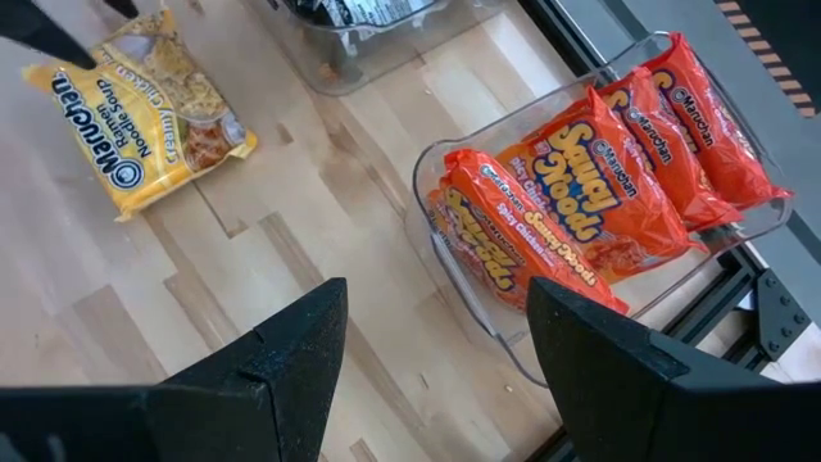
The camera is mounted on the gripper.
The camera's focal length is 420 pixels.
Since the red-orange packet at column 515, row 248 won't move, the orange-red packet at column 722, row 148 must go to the left in the image to meet it.
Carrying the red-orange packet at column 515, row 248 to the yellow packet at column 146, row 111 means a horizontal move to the left in the frame.
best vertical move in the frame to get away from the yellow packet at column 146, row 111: down
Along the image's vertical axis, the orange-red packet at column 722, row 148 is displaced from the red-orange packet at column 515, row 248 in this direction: up.
